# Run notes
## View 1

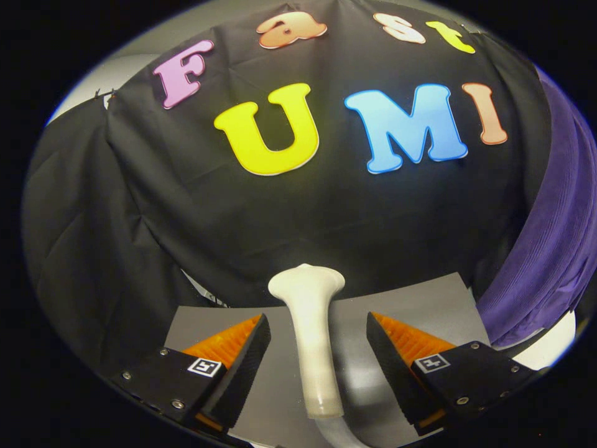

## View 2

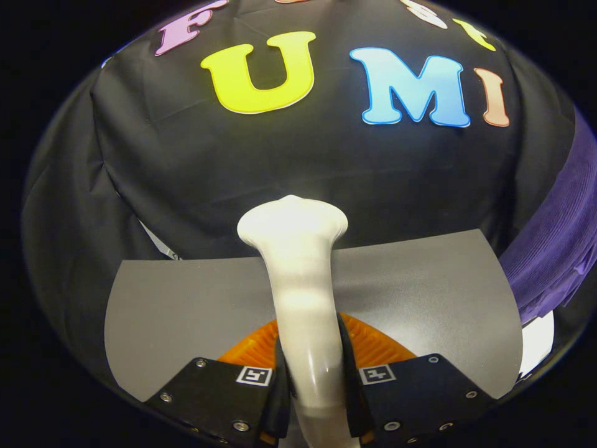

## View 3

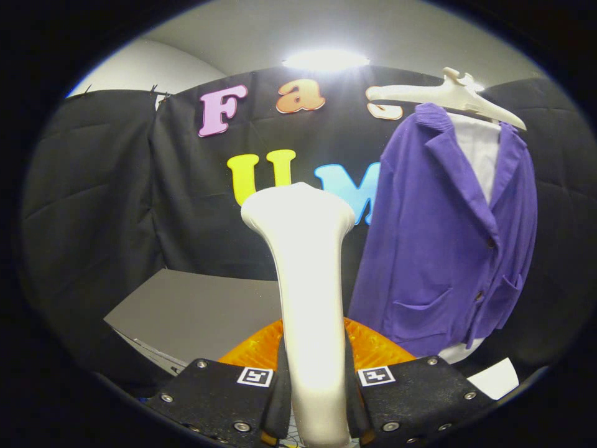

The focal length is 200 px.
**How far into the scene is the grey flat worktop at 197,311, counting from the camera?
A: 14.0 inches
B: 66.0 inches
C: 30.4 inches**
A

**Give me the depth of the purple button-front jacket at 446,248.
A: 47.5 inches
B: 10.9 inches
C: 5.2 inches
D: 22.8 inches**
B

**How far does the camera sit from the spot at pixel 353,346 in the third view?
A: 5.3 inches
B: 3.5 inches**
B

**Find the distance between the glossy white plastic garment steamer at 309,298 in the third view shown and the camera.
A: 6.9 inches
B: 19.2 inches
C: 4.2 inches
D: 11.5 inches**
C

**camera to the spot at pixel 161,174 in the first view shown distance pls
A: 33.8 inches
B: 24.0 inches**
B

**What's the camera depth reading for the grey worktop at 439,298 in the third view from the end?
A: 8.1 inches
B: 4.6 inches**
A

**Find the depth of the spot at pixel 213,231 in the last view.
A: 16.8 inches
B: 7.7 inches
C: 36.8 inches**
C

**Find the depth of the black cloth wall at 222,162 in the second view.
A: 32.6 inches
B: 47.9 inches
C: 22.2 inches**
C

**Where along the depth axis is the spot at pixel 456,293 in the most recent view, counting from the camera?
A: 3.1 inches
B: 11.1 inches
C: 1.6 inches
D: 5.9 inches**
B

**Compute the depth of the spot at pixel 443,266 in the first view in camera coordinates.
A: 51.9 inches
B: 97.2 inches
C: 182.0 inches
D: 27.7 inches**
D

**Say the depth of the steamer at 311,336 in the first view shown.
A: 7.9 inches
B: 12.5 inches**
A

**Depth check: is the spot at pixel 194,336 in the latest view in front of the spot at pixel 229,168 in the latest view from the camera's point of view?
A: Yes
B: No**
A

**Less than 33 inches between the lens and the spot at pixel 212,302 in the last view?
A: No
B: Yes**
B

